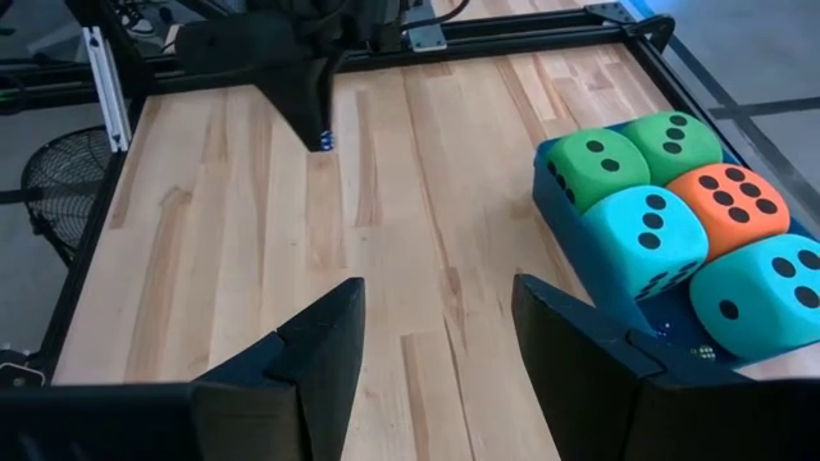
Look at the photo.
answer left or right: which way must the blue tray at (661, 315) move to be horizontally centred in the image?
Answer:
left
Would moving right or moving left take the gripper away from the teal die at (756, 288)?
Answer:
left
gripper needs to back off from the blue tray at (661, 315) — up or down in the frame?
Answer:
up
